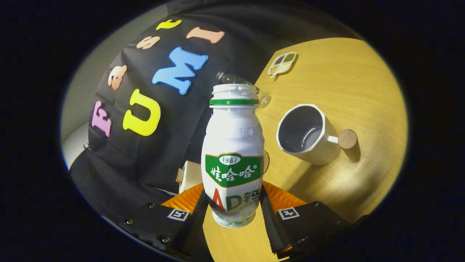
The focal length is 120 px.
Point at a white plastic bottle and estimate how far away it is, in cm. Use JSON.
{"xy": [233, 153], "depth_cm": 7.8}
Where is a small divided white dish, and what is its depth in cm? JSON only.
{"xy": [282, 63], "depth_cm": 42.6}
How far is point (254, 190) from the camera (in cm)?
9.4
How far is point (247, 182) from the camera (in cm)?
8.7
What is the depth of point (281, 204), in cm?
7.9
